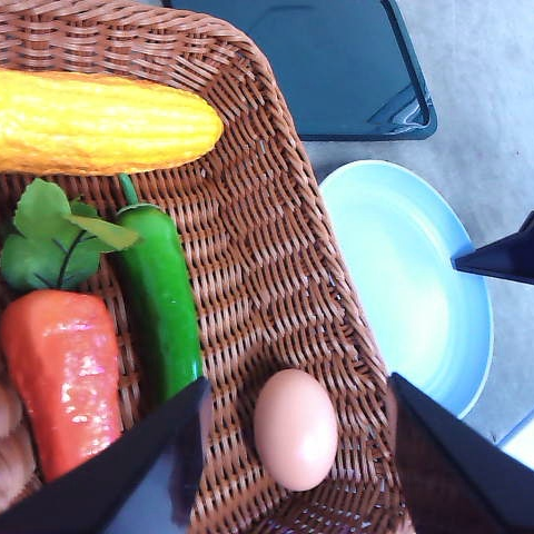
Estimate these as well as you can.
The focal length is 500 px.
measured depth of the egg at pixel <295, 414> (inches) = 10
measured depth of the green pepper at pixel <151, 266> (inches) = 9
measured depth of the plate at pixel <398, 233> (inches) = 17
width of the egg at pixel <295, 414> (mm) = 44
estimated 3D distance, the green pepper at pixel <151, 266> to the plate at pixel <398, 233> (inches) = 10
